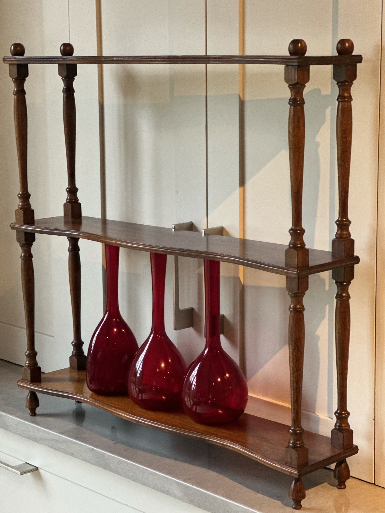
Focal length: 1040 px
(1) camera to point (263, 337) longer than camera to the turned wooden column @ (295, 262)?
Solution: Yes
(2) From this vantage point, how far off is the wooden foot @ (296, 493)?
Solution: Maybe 1.59 metres.
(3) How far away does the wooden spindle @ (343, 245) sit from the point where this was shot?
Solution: It's roughly 1.59 metres from the lens.
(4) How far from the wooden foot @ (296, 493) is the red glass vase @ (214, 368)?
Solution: It comes to 0.25 metres.
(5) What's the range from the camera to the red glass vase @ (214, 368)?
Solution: Roughly 1.71 metres from the viewpoint.
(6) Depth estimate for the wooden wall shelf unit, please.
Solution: Roughly 1.70 metres.
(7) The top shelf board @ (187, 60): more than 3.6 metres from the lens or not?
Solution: No
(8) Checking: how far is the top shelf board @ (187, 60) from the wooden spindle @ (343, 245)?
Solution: They're about 0.37 metres apart.
